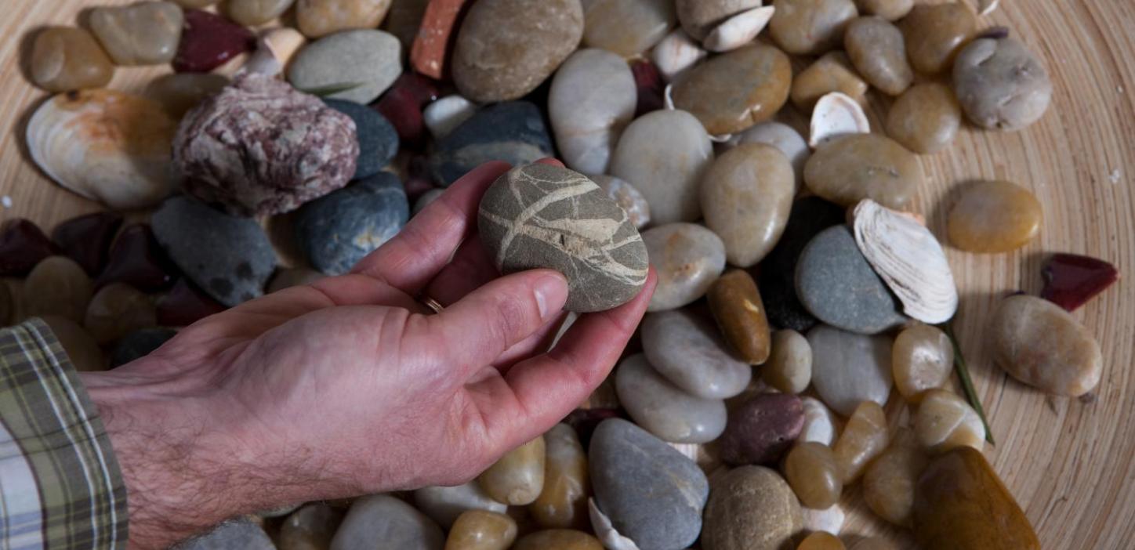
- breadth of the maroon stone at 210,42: 4.0 centimeters.
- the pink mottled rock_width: 8.9 centimeters.
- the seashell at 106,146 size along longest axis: 7.9 centimeters.
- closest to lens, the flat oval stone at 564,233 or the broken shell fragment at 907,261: The flat oval stone.
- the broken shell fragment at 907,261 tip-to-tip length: 6.8 centimeters.
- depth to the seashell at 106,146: 66.1 centimeters.
